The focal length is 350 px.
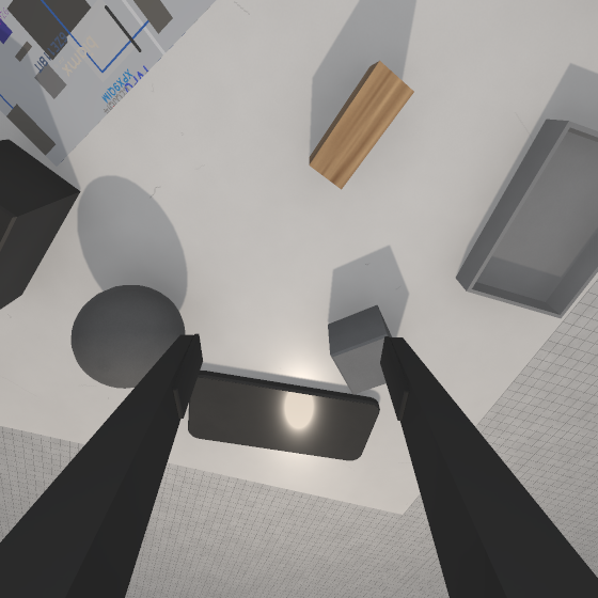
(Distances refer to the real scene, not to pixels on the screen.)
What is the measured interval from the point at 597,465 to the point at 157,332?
5.365 ft

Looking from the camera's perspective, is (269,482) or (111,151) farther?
(269,482)

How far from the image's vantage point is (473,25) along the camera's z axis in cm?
17.4

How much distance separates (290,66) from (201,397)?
0.792 feet

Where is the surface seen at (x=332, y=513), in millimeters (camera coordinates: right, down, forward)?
(136, 867, 1435)

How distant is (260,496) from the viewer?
1.392 meters

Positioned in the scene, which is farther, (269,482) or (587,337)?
(587,337)

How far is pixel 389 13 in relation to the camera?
17.3 cm

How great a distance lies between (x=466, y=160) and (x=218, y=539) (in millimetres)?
1827

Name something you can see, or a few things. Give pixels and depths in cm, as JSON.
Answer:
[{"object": "block", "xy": [360, 124], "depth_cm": 17.0}, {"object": "tray", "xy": [544, 226], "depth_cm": 21.9}, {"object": "ball", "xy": [124, 333], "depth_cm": 20.0}, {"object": "phone", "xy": [280, 415], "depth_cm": 30.0}]

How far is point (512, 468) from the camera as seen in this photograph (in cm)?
126.7

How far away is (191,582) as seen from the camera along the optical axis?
5.782ft

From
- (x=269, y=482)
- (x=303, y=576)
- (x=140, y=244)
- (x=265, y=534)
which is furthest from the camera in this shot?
(x=303, y=576)

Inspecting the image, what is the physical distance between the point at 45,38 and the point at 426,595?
93.48 inches

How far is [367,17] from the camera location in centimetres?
17.4

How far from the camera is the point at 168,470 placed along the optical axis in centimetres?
132.9

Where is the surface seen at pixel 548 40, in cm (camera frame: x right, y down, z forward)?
(12.4, -12.9, 17.6)

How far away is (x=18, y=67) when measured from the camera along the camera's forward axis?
18.8 centimetres
